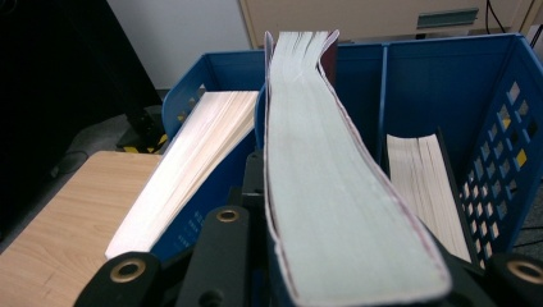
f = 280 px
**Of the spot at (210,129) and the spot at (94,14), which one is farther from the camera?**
the spot at (94,14)

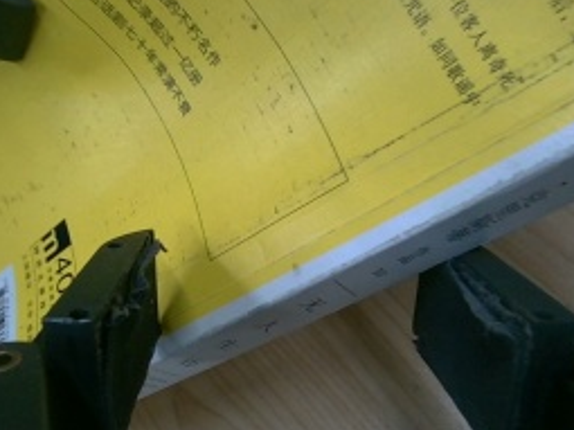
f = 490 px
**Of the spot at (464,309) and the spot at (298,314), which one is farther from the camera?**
the spot at (298,314)

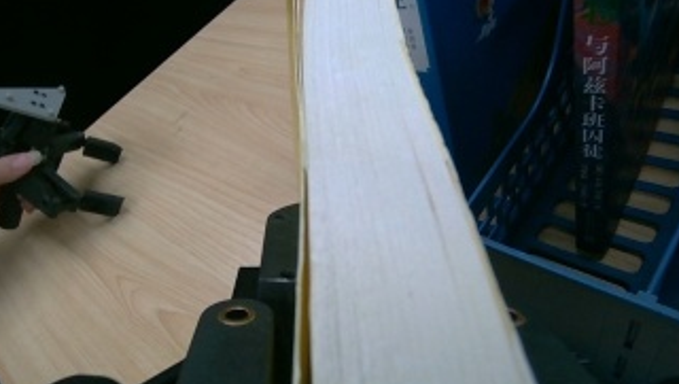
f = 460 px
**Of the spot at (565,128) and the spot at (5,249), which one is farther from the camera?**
the spot at (5,249)

